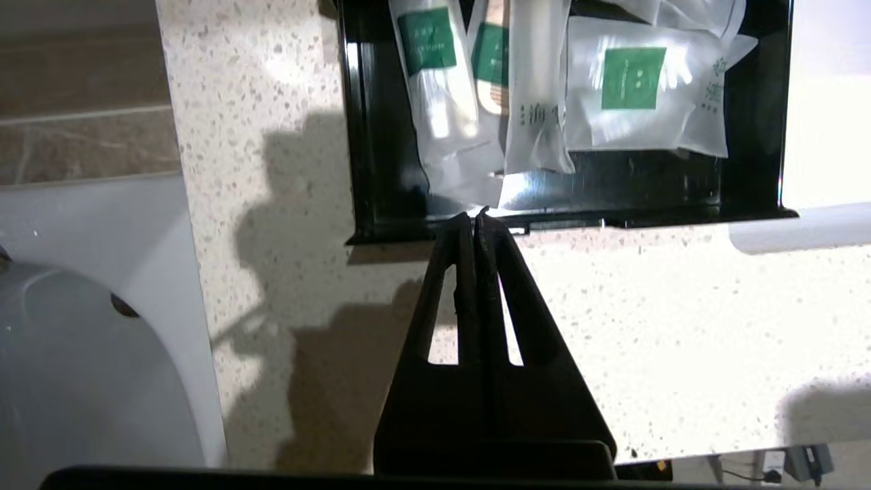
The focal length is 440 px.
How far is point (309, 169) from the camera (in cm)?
25.2
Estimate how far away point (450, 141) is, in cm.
23.3
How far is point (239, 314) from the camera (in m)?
0.261
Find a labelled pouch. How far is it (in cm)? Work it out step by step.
Pixel: (639, 65)
Edge pixels: (568, 83), (701, 86)
Apparent size = sqrt((701 - 568)**2 + (86 - 83)**2) = 133 px
Real size ~ 6.7 cm
Depth = focal length * real size / apparent size = 440 * 6.7 / 133 = 22.2 cm
